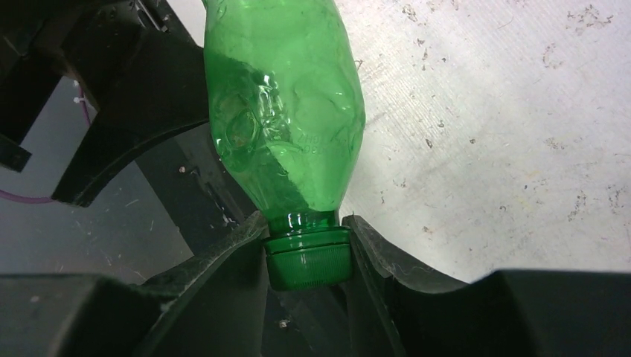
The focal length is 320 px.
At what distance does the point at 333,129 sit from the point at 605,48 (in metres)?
0.358

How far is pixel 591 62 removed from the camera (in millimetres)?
316

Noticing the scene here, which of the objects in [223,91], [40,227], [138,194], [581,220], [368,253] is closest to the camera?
[368,253]

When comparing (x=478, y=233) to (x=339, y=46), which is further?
(x=478, y=233)

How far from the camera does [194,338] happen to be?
0.191 ft

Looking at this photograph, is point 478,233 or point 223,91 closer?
point 223,91

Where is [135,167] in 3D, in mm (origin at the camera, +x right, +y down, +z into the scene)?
(-250, -15, 454)

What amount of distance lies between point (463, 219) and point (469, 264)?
50mm

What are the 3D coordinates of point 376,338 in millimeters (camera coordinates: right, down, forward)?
(15, 37, 73)

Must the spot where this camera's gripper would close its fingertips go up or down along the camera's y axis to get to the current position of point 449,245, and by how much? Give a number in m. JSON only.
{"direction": "down", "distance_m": 0.057}

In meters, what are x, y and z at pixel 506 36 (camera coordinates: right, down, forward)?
(0.202, -0.148, 0.335)

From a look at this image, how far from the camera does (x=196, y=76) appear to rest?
171mm

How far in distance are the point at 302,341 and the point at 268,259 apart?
1.090 feet

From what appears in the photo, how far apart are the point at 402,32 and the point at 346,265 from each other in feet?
1.077

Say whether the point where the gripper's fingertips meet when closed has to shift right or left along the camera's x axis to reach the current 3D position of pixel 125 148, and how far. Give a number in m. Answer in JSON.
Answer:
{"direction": "left", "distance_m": 0.086}

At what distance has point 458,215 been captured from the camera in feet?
1.153

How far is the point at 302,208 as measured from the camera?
115 millimetres

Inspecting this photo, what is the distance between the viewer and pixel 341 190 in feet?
0.399

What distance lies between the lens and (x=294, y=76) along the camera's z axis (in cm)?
11.5

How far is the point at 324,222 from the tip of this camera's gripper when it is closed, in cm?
3.3

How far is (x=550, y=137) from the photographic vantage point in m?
0.327

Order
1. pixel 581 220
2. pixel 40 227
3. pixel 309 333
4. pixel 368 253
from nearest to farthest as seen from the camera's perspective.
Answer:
pixel 368 253
pixel 581 220
pixel 309 333
pixel 40 227

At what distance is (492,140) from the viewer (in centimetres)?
34.1

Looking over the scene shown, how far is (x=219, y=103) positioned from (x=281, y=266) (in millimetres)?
65

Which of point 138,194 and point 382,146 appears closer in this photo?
point 382,146

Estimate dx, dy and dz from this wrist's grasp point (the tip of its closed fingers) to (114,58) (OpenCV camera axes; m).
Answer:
(-0.092, -0.075, 0.003)

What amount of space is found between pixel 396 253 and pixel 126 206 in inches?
18.50
